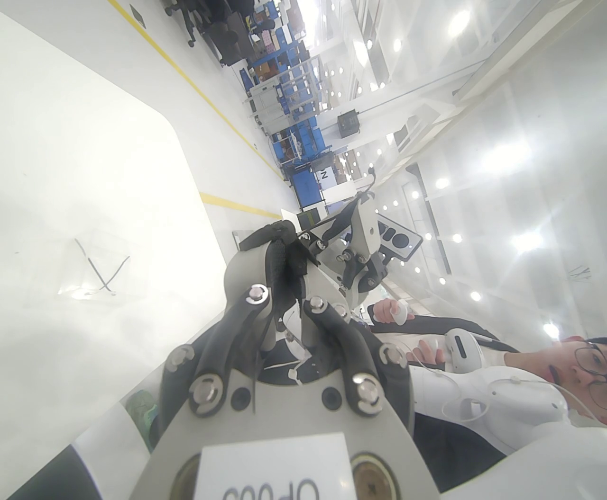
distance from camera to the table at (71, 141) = 34.8 centimeters
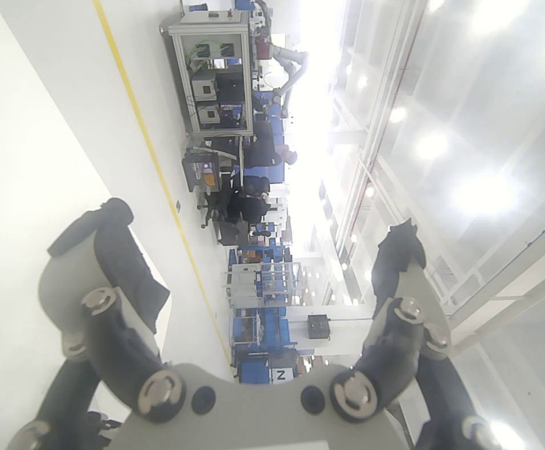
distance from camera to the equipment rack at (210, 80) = 266.0 centimeters
